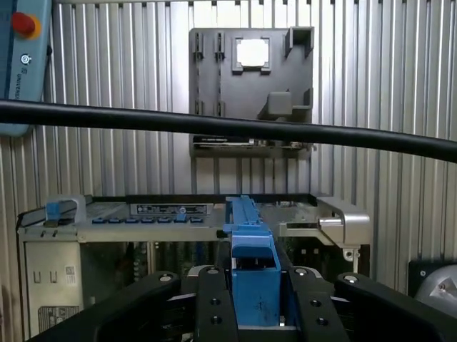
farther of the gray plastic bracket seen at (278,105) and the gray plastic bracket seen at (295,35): the gray plastic bracket seen at (295,35)
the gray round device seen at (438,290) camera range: 47.7 centimeters
